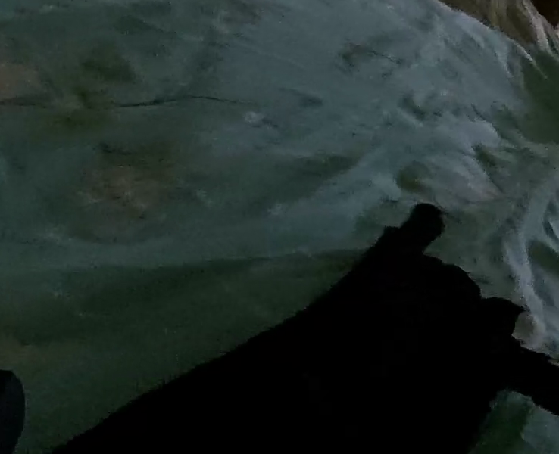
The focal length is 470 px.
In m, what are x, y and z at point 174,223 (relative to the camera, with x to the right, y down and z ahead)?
(-0.053, -0.002, 0.233)

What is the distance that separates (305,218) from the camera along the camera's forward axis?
0.838 ft

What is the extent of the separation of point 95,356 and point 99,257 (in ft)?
0.17

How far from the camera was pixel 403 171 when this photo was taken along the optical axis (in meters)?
0.31

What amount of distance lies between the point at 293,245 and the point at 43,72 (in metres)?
0.21

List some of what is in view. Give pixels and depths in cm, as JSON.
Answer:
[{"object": "rumpled teal floral sheet", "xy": [164, 111], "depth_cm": 28.2}]

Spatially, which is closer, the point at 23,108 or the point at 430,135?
the point at 23,108

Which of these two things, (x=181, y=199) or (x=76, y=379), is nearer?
(x=76, y=379)

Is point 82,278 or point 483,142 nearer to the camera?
point 82,278

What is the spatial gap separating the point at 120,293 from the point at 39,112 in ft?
0.48

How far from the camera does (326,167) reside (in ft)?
0.94

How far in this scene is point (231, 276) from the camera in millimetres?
221

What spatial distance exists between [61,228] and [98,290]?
47mm

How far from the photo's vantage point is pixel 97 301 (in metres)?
0.19

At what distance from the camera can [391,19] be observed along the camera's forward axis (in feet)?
1.51

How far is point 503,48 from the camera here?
1.725 feet

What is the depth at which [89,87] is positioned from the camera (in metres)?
0.28

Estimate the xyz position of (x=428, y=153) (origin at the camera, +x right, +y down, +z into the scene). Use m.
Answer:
(0.112, -0.054, 0.332)
